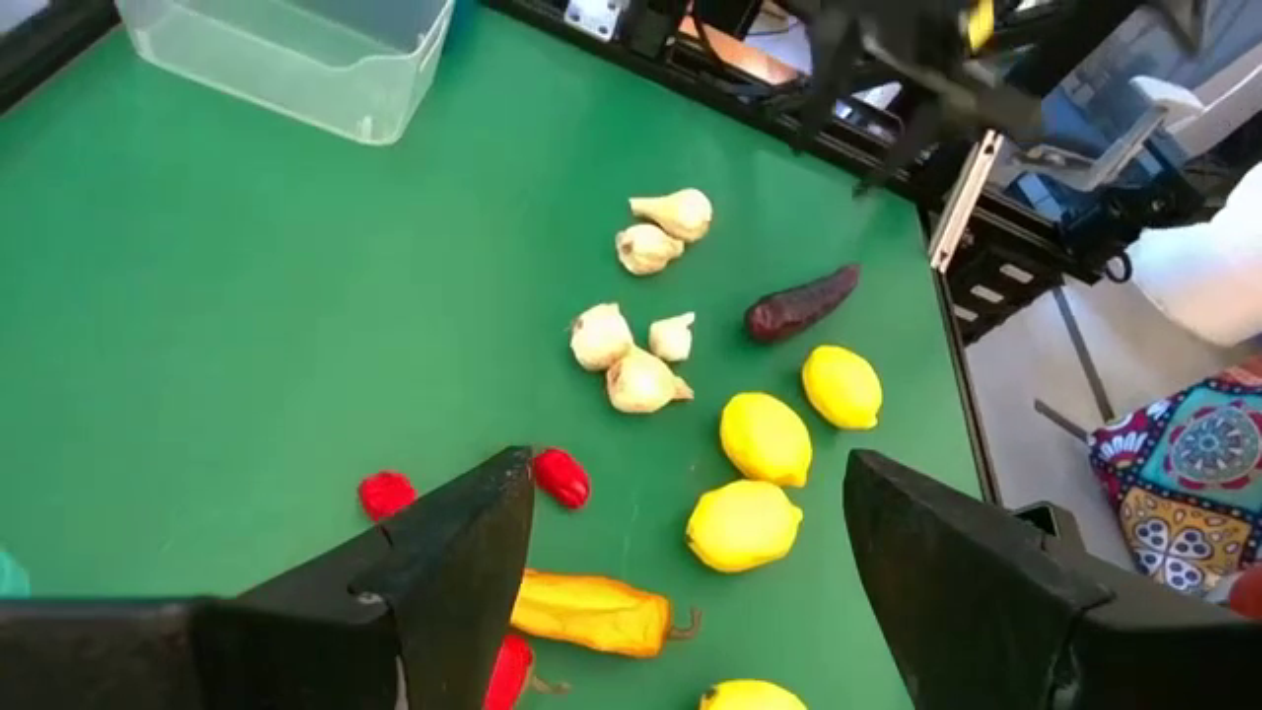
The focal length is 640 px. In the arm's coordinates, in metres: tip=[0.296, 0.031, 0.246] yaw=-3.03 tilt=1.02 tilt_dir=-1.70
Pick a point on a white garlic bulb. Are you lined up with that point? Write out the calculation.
White garlic bulb: pixel (641, 383)
Going straight down, the gripper lands at: (467, 693)
Error right in the picture ≈ 0.077 m
Error up in the picture ≈ 0.178 m
Picture right, in the arm's axes = (cos(yaw), sin(yaw)) = (cos(-3.03), sin(-3.03)) = (-0.994, -0.111)
Picture up, in the arm's axes = (-sin(yaw), cos(yaw)) = (0.111, -0.994)
Move = error right × picture right + error up × picture up = 0.077 × (-0.994, -0.111) + 0.178 × (0.111, -0.994) = (-0.057, -0.185) m
Goal = tip + move = (0.296, 0.031) + (-0.057, -0.185) = (0.239, -0.154) m
Distance to move = √((-0.057)² + (-0.185)²) = 0.194 m
Lined up (within 0.02 m)? 0.194 ≥ 0.02, so no
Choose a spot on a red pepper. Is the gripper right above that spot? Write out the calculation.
Red pepper: pixel (559, 472)
Going straight down, the gripper lands at: (467, 693)
Error right in the picture ≈ 0.032 m
Error up in the picture ≈ 0.114 m
Picture right, in the arm's axes = (cos(yaw), sin(yaw)) = (cos(-3.03), sin(-3.03)) = (-0.994, -0.111)
Picture up, in the arm's axes = (-sin(yaw), cos(yaw)) = (0.111, -0.994)
Move = error right × picture right + error up × picture up = 0.032 × (-0.994, -0.111) + 0.114 × (0.111, -0.994) = (-0.019, -0.117) m
Goal = tip + move = (0.296, 0.031) + (-0.019, -0.117) = (0.277, -0.086) m
Distance to move = √((-0.019)² + (-0.117)²) = 0.119 m
Lined up (within 0.02 m)? 0.119 ≥ 0.02, so no
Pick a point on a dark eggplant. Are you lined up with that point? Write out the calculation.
Dark eggplant: pixel (785, 312)
Going straight down, the gripper lands at: (467, 693)
Error right in the picture ≈ 0.192 m
Error up in the picture ≈ 0.264 m
Picture right, in the arm's axes = (cos(yaw), sin(yaw)) = (cos(-3.03), sin(-3.03)) = (-0.994, -0.111)
Picture up, in the arm's axes = (-sin(yaw), cos(yaw)) = (0.111, -0.994)
Move = error right × picture right + error up × picture up = 0.192 × (-0.994, -0.111) + 0.264 × (0.111, -0.994) = (-0.162, -0.284) m
Goal = tip + move = (0.296, 0.031) + (-0.162, -0.284) = (0.134, -0.253) m
Distance to move = √((-0.162)² + (-0.284)²) = 0.327 m
Lined up (within 0.02 m)? 0.327 ≥ 0.02, so no
